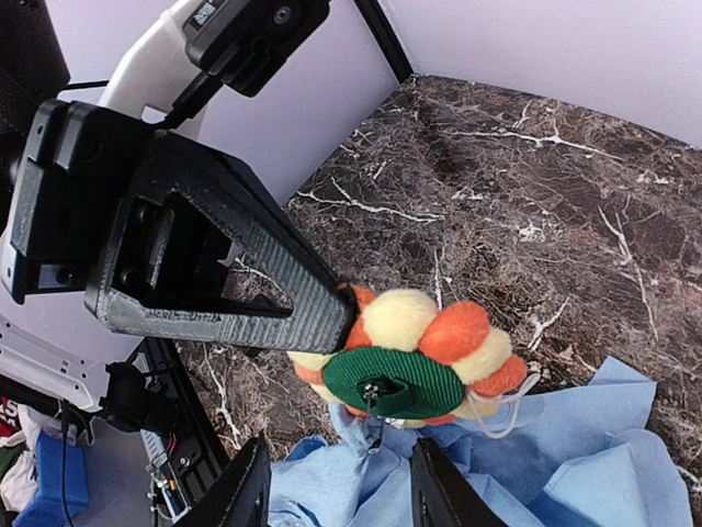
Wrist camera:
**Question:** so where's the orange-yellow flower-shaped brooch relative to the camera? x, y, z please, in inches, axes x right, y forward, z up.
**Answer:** (0.7, 3.6, -1.0)

